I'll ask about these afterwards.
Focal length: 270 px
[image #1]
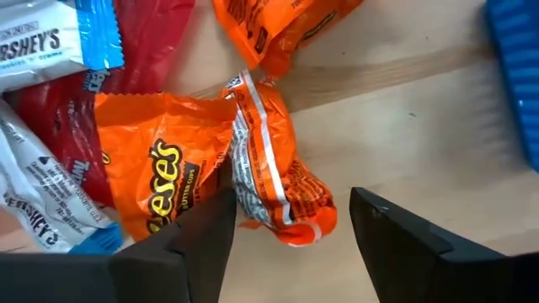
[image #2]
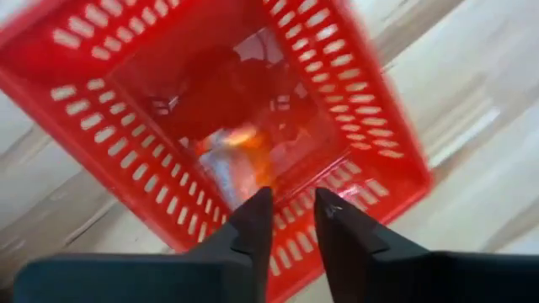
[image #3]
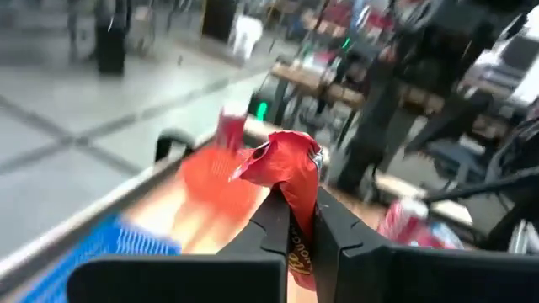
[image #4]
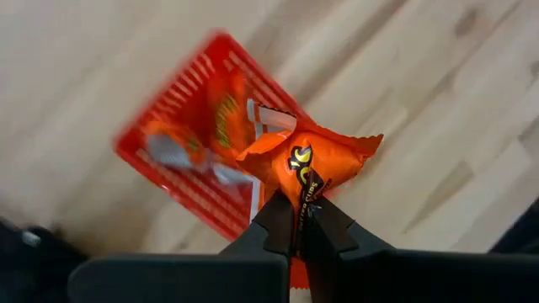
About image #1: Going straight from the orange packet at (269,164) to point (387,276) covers 2.0in.
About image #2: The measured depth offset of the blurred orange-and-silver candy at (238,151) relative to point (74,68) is 1.9in.
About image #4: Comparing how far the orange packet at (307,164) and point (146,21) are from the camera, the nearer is the orange packet at (307,164).
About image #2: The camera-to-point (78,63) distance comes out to 4.3in.
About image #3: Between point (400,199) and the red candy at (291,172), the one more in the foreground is the red candy at (291,172).
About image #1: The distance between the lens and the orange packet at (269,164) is 3.7in.
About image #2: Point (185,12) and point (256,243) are 4.9in apart.
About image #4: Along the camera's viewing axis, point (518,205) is 14.1in out.
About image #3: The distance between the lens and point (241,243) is 2.5in.
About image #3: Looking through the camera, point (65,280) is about 12.4in away.
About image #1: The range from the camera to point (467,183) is 5.3in.
